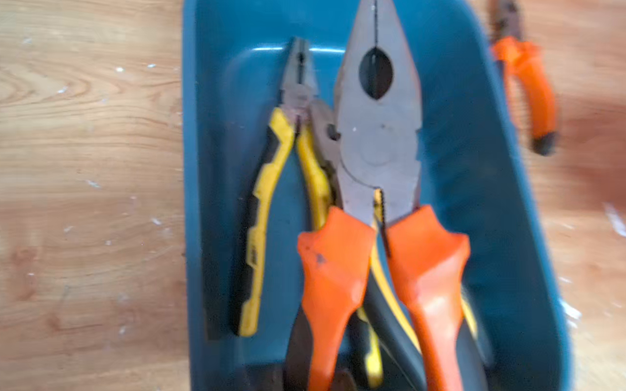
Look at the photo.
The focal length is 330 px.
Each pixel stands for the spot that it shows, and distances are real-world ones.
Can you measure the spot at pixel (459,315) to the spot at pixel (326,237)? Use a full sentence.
The spot at pixel (326,237) lies at a distance from the spot at pixel (459,315) of about 38 mm.
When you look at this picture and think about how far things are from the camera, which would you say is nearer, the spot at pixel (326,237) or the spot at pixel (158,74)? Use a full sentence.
Between the spot at pixel (326,237) and the spot at pixel (158,74), the one that comes first in depth is the spot at pixel (326,237).
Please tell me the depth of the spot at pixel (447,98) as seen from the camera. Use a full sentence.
The spot at pixel (447,98) appears at a camera distance of 213 mm.
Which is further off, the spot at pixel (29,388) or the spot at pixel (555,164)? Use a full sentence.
Given the spot at pixel (29,388) and the spot at pixel (555,164), the farther one from the lens is the spot at pixel (555,164).
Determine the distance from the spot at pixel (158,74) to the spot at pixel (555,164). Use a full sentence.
The segment joining the spot at pixel (158,74) and the spot at pixel (555,164) has a length of 300 mm.
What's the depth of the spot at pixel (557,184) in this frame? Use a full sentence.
The z-distance from the camera to the spot at pixel (557,184) is 262 mm.
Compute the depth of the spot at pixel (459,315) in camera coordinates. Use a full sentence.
The spot at pixel (459,315) sits 85 mm from the camera.
